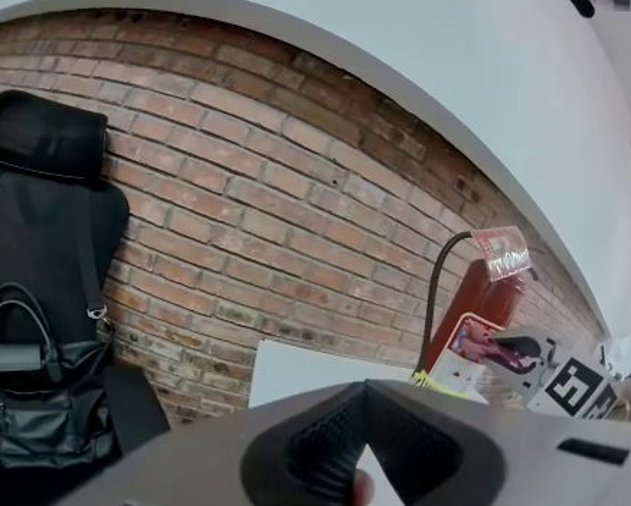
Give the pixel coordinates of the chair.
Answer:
(28, 335)

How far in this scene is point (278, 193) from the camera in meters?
0.520

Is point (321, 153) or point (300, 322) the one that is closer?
point (321, 153)

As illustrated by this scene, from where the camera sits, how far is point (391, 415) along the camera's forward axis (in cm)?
7.4

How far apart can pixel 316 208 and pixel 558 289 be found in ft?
4.492

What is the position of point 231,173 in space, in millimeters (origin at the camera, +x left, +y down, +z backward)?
(198, -184, -499)

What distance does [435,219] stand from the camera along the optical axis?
574 millimetres

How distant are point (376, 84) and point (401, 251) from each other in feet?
1.419

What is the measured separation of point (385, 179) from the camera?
539 mm

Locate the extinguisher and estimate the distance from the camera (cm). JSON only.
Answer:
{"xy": [480, 323], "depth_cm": 30.2}

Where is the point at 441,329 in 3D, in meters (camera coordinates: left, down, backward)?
(-0.249, 0.153, -0.369)

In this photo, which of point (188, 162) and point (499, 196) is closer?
point (188, 162)

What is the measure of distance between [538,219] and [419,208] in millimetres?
470

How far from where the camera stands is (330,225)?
21.40 inches

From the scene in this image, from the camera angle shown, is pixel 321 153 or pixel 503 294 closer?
pixel 503 294

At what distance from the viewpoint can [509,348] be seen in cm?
22.7

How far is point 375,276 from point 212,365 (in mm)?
533

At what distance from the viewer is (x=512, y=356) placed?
0.220 meters

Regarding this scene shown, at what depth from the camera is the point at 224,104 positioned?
46.6cm
